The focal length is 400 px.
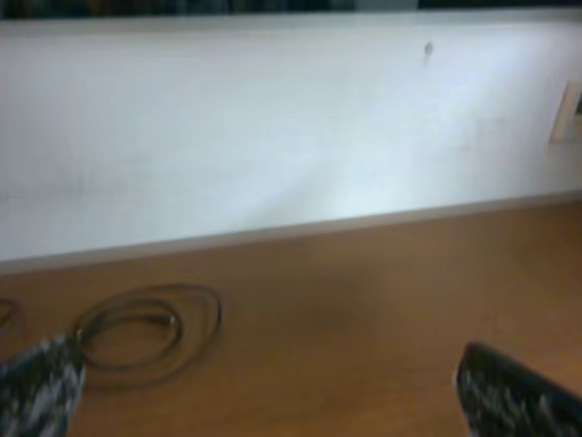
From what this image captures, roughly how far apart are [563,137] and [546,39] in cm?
23.6

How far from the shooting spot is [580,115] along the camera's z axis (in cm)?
88.2

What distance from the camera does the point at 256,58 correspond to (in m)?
0.658

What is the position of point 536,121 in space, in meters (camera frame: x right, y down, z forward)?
(0.529, -0.208, 0.862)

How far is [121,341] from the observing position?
52.9 centimetres

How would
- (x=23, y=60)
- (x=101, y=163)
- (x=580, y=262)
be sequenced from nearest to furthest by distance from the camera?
(x=23, y=60), (x=101, y=163), (x=580, y=262)

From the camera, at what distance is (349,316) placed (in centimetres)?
58.5

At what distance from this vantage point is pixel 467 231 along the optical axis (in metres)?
0.813

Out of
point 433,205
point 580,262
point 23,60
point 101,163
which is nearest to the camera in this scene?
point 23,60

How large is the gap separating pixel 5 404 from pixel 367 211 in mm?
820

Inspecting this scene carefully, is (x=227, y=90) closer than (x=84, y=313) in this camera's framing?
No

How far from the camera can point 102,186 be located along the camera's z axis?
2.249ft

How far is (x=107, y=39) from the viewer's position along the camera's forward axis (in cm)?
58.9

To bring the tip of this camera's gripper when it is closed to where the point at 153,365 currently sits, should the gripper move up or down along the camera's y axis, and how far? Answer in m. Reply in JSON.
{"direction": "down", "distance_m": 0.154}

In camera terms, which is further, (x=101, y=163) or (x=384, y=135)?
(x=384, y=135)

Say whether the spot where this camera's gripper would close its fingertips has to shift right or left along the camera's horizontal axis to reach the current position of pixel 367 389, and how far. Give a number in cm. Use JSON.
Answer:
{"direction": "right", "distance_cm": 9.6}

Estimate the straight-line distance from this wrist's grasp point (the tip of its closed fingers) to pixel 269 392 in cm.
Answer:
40.9

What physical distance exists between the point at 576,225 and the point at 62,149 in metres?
1.009

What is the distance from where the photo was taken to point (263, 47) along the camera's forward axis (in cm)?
65.3

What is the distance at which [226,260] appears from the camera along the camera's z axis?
71.0cm

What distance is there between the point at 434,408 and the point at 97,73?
66.4 centimetres

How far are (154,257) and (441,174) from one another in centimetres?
61.7

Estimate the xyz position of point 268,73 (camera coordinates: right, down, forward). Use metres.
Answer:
(-0.039, -0.248, 0.674)

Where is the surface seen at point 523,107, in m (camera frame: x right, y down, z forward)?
(0.486, -0.233, 0.836)

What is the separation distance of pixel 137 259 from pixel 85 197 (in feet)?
0.469

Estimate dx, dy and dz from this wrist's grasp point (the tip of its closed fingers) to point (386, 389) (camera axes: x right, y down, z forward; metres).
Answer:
(0.118, 0.170, 0.378)
